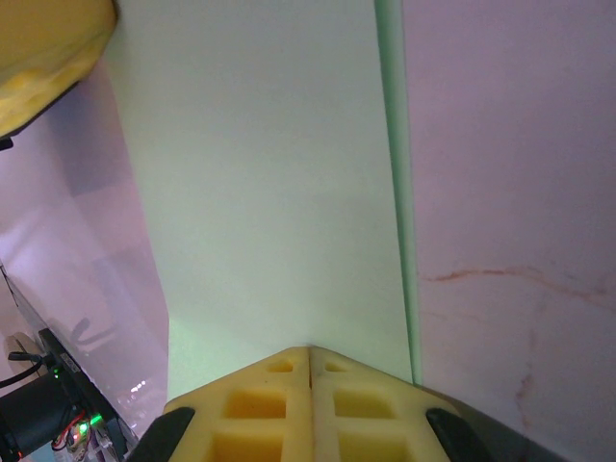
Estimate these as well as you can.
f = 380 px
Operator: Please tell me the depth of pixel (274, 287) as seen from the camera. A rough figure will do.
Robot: 4 in
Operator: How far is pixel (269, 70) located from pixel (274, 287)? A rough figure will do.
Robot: 2 in
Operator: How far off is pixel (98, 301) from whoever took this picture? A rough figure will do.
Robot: 9 in
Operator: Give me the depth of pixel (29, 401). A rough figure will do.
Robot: 14 in
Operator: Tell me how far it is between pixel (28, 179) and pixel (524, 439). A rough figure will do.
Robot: 12 in
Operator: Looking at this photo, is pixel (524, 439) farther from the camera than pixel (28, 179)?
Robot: no
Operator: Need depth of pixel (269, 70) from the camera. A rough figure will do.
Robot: 3 in
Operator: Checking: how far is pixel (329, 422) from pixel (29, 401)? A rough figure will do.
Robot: 17 in
